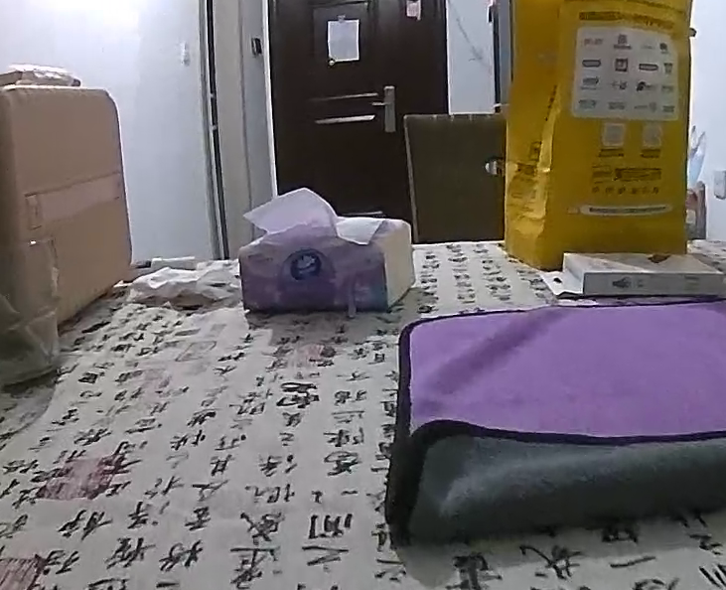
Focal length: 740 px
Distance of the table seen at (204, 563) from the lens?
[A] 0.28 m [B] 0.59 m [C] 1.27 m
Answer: [A] 0.28 m
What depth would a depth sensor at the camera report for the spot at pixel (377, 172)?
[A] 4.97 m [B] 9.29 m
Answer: [A] 4.97 m
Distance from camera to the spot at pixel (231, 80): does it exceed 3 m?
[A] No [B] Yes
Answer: [B] Yes
